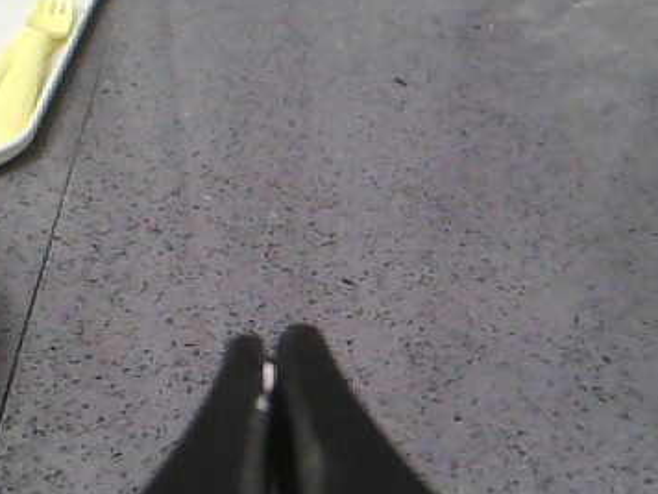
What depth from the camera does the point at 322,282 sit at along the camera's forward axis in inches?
14.85

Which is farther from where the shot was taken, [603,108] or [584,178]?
[603,108]

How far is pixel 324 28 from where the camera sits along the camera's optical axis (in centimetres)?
56.6

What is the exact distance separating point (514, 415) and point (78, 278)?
0.17 metres

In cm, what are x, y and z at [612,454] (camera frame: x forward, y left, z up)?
(32.5, -9.5, -6.9)

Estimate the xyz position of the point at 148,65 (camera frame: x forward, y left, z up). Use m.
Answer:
(0.507, 0.103, 0.103)

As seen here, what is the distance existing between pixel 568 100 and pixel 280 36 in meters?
0.17

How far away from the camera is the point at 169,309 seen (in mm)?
356

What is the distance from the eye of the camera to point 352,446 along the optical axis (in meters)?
0.09

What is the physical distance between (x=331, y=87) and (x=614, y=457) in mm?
259

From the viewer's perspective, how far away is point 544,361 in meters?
0.35

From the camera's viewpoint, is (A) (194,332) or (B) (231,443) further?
(A) (194,332)

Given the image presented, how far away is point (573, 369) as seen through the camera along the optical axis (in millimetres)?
354

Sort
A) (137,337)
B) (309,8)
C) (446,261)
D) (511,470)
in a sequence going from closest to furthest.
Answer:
(511,470) < (137,337) < (446,261) < (309,8)

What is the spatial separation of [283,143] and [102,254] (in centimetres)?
12.1

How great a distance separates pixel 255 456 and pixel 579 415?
0.27 metres

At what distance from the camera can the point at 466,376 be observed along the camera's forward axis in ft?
1.13

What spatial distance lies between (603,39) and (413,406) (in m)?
0.35

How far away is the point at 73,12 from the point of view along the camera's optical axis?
52.7 cm

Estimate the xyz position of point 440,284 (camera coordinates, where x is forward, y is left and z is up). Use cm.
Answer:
(38.3, -4.6, -1.5)

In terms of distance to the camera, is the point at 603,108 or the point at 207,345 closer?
the point at 207,345

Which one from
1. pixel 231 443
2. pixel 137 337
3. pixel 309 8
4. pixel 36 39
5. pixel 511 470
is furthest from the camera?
pixel 309 8

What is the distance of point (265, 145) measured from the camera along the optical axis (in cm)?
45.4
